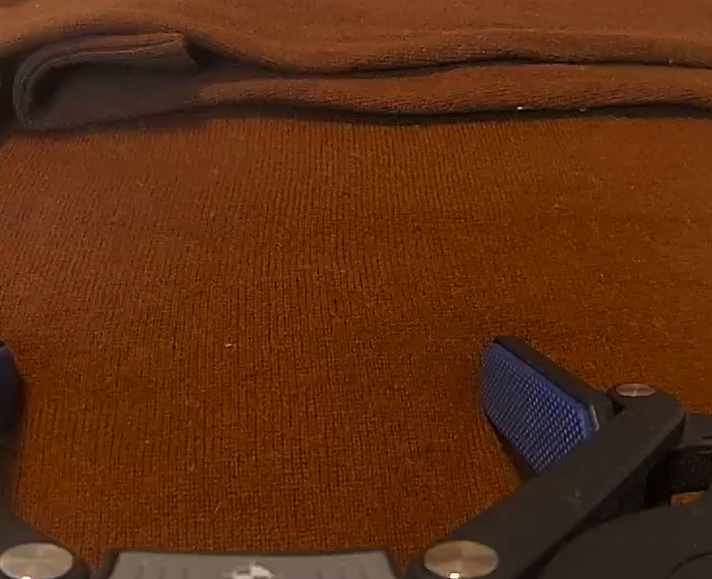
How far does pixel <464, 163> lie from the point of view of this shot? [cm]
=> 19.8 cm
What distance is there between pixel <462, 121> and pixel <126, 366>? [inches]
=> 4.9 in
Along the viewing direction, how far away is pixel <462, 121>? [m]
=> 0.211 m
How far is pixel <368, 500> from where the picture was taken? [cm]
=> 13.1 cm
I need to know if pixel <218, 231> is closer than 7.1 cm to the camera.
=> No
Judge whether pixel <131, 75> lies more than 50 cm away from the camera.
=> No
